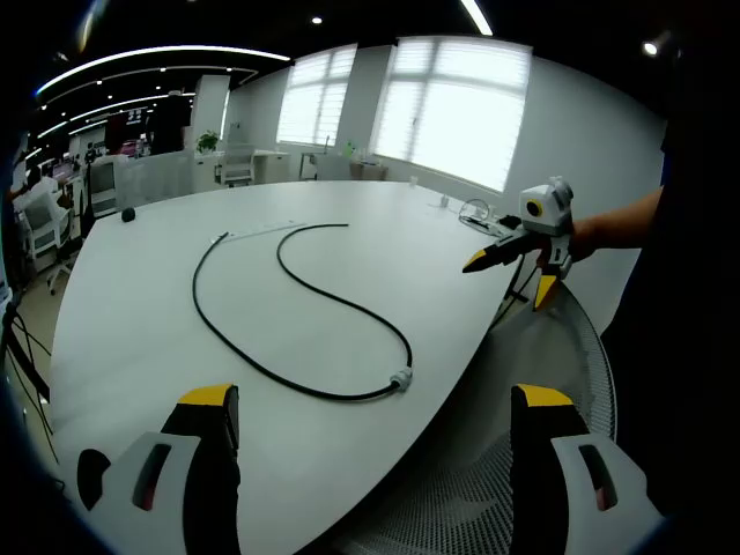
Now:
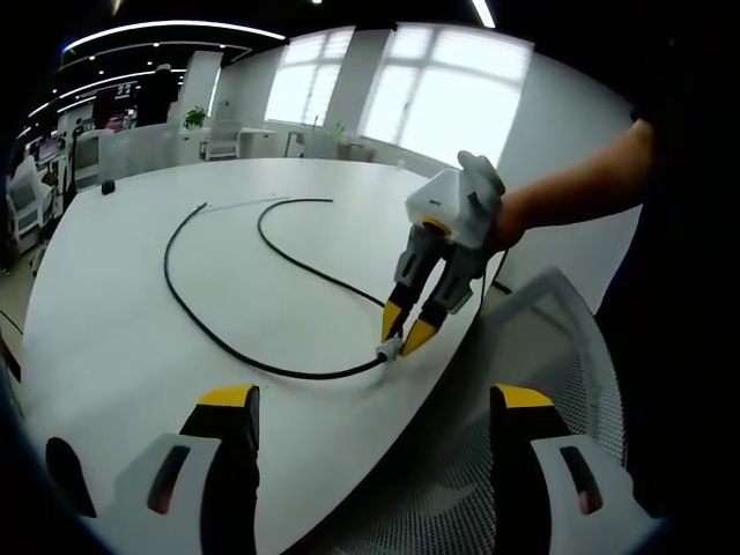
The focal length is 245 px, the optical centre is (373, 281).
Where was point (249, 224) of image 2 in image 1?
[268, 253]
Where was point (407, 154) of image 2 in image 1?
[420, 170]
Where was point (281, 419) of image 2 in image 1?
[308, 431]
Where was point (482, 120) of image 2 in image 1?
[490, 131]
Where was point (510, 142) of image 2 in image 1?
[518, 151]
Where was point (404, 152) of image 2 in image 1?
[416, 168]
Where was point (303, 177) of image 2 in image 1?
[319, 201]
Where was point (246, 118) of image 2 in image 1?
[259, 140]
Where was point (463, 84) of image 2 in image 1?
[468, 96]
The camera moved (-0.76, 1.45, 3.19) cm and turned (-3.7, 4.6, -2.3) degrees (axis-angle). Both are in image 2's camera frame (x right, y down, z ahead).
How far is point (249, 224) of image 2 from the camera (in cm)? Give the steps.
Match in image 1: (268, 253)
Lens distortion: too large to triangulate
Depth by eye ≈ 46.3 cm
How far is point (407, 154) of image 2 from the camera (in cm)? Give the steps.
Match in image 1: (420, 170)
Lens distortion: too large to triangulate
Depth by eye ≈ 247.1 cm
